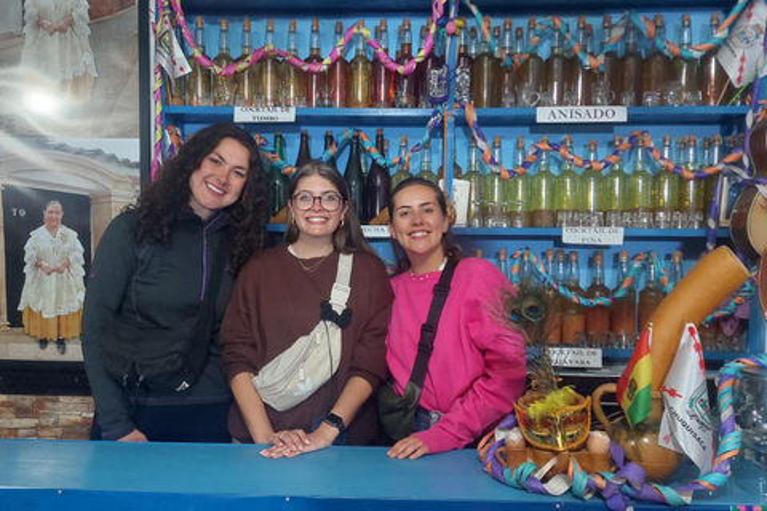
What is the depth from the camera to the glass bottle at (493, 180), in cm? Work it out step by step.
Edge pixels: (496, 135), (495, 227)
Real span parallel to the image plane ≈ 39.9 cm
Apparent span = √((496 - 495)² + (227 - 135)²) = 92 px
Focal length ≈ 580 px
Depth = focal length · real span / apparent span = 580 · 39.9 / 92 = 251.5 cm
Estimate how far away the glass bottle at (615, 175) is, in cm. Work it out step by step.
Edge pixels: (615, 135), (615, 226)
Real span parallel to the image plane ≈ 39.1 cm
Apparent span = 226 - 135 = 91 px
Depth = focal length · real span / apparent span = 580 · 39.1 / 91 = 249.2 cm
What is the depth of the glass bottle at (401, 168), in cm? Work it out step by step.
Edge pixels: (405, 135), (394, 188)
Real span parallel to the image plane ≈ 23.9 cm
Apparent span = √((405 - 394)² + (188 - 135)²) = 54 px
Depth = focal length · real span / apparent span = 580 · 23.9 / 54 = 256.7 cm
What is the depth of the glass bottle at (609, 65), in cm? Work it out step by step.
Edge pixels: (608, 15), (608, 104)
Real span parallel to the image plane ≈ 37.5 cm
Apparent span = 104 - 15 = 89 px
Depth = focal length · real span / apparent span = 580 · 37.5 / 89 = 244.4 cm
